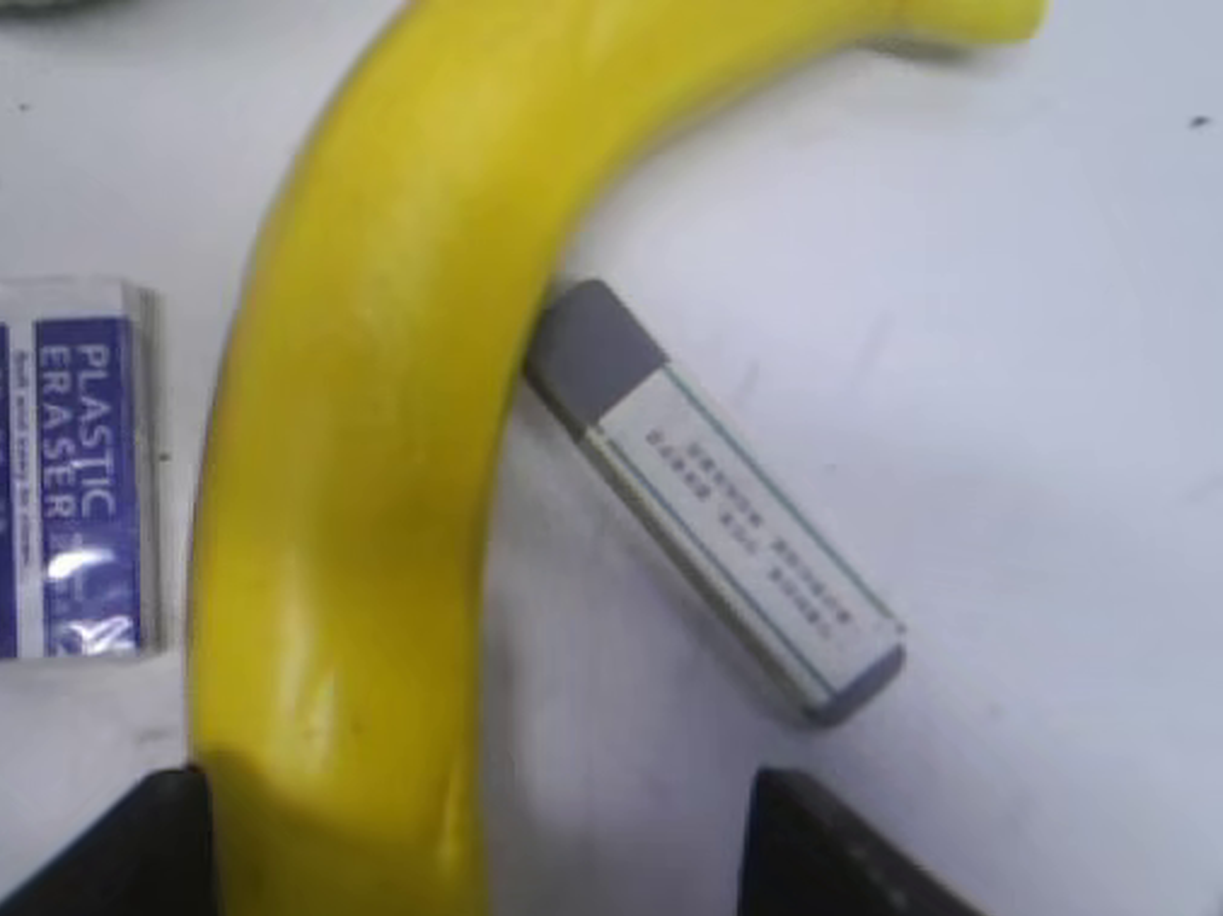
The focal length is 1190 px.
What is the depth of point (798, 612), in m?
0.152
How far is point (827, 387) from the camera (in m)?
0.164
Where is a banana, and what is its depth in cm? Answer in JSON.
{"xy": [409, 247], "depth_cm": 13.1}
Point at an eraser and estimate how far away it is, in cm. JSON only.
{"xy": [71, 566], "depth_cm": 15.1}
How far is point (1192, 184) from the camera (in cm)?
16.8
